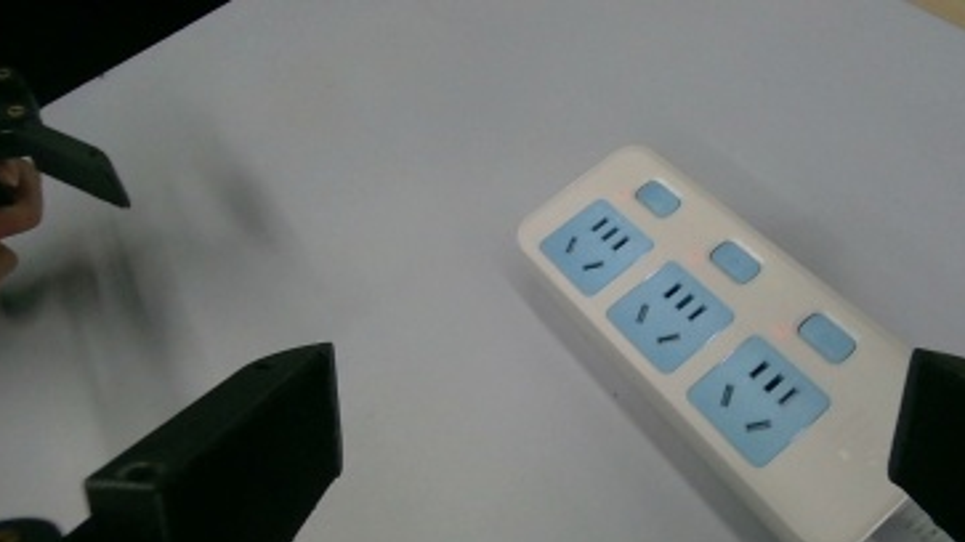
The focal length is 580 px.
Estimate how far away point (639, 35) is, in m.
0.312
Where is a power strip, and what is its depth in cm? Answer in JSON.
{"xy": [708, 330], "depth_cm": 20.0}
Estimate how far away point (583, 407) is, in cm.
22.8
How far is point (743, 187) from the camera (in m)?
0.257
